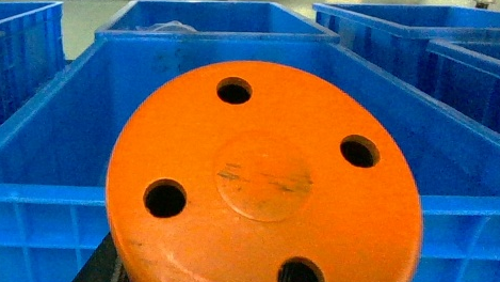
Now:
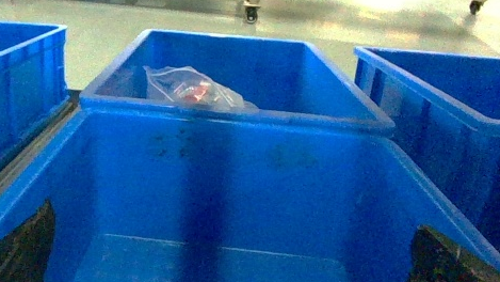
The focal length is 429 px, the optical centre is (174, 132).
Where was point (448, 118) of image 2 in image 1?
[384, 36]
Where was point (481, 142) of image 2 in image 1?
[405, 44]
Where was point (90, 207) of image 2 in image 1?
[110, 116]
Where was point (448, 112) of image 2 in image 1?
[383, 32]
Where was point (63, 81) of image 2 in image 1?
[62, 51]
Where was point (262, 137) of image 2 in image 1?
[240, 49]
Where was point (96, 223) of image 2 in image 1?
[115, 132]
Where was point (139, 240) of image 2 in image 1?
hidden
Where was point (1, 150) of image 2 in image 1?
[21, 99]
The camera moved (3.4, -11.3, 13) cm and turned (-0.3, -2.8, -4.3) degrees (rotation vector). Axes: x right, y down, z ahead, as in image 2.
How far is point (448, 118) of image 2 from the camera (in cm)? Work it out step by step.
Same point in image 1: (384, 36)
Lens distortion: small
Corrected for the turn = (384, 36) rotated by (0.3, 2.8, 4.3) degrees = (418, 48)
Parallax in y = 48 - 118 = -70 px
Pixels from centre = 48 - 132 = -84 px
Depth = (focal length × move down - pixels from centre × move ahead) / parallax = (429 × (-11.3) - (-84) × 13) / (-70) = (-4847.7 - (-1092)) / (-70) = -3755.7 / (-70) = 53.7 cm
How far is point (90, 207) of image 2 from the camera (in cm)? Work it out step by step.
Same point in image 1: (110, 116)
Lens distortion: small
Corrected for the turn = (110, 116) rotated by (0.3, 2.8, 4.3) degrees = (133, 110)
Parallax in y = 110 - 207 = -97 px
Pixels from centre = 110 - 132 = -22 px
Depth = (focal length × move down - pixels from centre × move ahead) / parallax = (429 × (-11.3) - (-22) × 13) / (-97) = (-4847.7 - (-286)) / (-97) = -4561.7 / (-97) = 47.0 cm
